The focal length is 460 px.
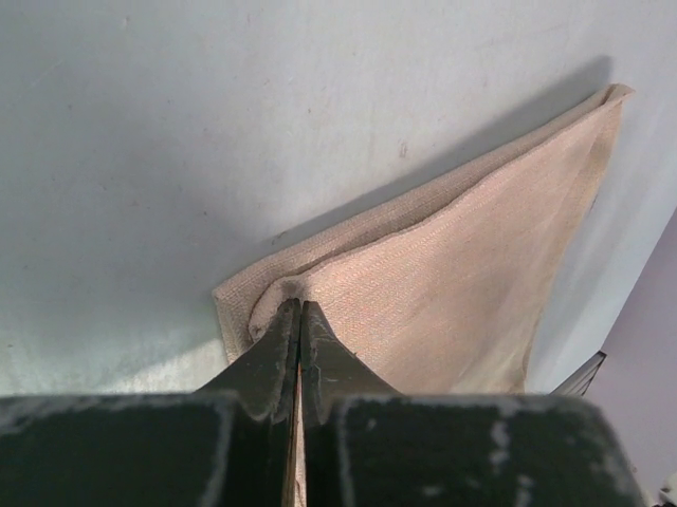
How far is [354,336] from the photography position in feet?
0.576

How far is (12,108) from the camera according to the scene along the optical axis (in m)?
0.075

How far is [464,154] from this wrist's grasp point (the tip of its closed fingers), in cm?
9.3

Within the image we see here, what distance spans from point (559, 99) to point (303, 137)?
6.17 inches

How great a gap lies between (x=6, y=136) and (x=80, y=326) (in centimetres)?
4.6

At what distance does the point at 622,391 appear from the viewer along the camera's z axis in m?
0.708

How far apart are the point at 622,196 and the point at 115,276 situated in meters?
0.399

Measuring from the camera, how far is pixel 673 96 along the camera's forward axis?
35.3 cm

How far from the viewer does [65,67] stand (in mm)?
78

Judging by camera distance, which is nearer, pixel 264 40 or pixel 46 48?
pixel 46 48

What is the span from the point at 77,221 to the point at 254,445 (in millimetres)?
68

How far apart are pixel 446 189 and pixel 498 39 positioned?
0.183 ft

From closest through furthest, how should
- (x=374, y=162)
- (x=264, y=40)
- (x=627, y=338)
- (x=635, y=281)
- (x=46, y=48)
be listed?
(x=46, y=48) → (x=264, y=40) → (x=374, y=162) → (x=635, y=281) → (x=627, y=338)

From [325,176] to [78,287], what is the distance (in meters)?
0.073

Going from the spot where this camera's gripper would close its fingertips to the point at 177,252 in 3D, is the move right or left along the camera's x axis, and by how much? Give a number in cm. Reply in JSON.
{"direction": "left", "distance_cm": 2.8}

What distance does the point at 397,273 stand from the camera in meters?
0.175

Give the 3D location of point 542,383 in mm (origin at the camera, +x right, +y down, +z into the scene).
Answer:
(215, 139, 498)

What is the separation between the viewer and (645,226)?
50.1 cm

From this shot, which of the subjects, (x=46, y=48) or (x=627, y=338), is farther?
(x=627, y=338)

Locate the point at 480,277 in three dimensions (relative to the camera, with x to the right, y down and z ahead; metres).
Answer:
(0.071, 0.012, 0.235)

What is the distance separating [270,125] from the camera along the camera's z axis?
11.4cm

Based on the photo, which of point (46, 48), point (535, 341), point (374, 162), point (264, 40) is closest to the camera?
point (46, 48)

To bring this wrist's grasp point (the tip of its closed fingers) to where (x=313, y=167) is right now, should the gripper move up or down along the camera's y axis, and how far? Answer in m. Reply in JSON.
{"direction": "up", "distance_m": 0.043}

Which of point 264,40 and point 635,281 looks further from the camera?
point 635,281

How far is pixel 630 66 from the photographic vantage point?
10.55 inches

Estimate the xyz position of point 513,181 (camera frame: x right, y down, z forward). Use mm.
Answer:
(78, -32, 209)

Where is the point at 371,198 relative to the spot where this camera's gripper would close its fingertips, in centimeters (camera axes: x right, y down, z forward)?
(2.4, -3.7, 0.7)
